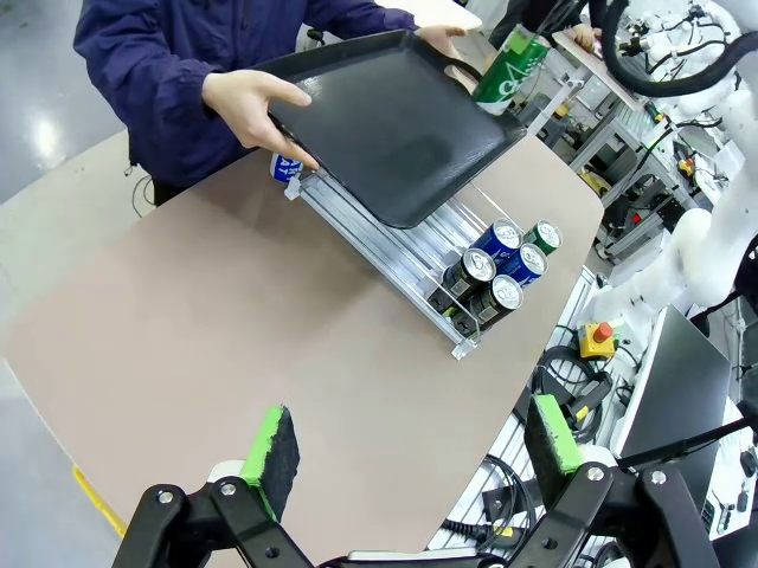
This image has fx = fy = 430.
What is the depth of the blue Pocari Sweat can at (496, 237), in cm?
61.6
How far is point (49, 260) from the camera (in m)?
1.27
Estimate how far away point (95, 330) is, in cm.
46.1
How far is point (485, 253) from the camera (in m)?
0.58
